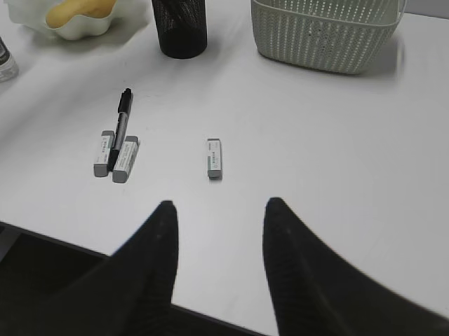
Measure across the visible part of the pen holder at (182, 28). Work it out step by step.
Physical size: about 7.0 cm
Edge pixels: (157, 29), (206, 27)
Size in the image = sqrt((206 - 157)^2 + (29 - 27)^2) = 49 px
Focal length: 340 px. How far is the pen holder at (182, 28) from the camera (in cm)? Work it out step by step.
Distance = focal length * physical size / size in the image = 340 * 7.0 / 49 = 48.6 cm
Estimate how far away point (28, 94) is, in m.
0.466
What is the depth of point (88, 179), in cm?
38.3
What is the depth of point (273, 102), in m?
0.456
